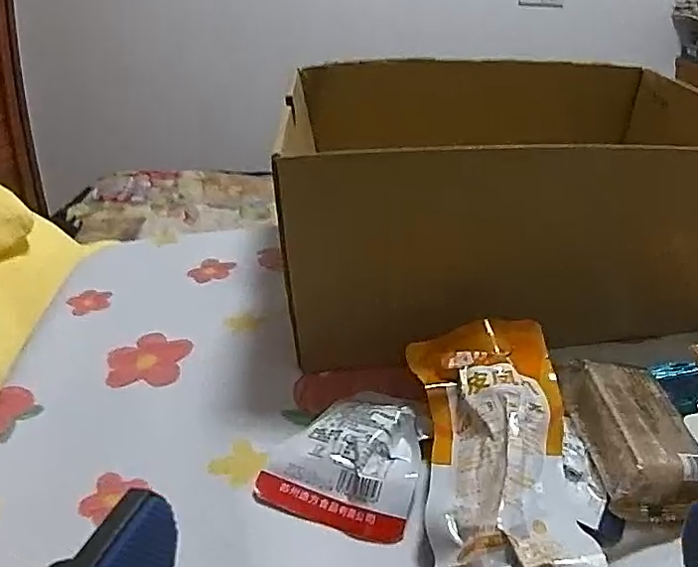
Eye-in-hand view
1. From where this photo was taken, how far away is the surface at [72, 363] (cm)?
It's 34.6 cm away.
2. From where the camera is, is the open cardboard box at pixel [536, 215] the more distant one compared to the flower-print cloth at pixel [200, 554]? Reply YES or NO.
YES
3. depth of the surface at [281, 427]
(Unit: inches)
It's roughly 11.4 in from the lens.
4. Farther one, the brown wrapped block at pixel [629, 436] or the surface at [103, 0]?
The surface at [103, 0], it's more distant.
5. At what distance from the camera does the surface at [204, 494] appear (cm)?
The surface at [204, 494] sits about 25.4 cm away.
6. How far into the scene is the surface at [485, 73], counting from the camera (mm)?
Approximately 469 mm.
